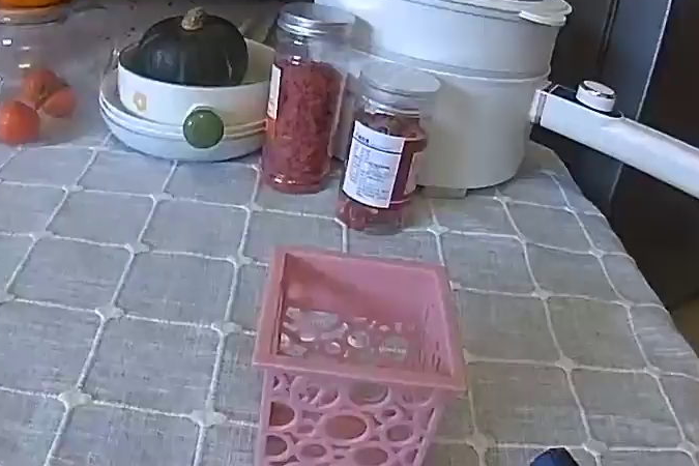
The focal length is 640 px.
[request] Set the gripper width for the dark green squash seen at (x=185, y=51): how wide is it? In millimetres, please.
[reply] 98
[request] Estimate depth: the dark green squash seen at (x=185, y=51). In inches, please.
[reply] 21
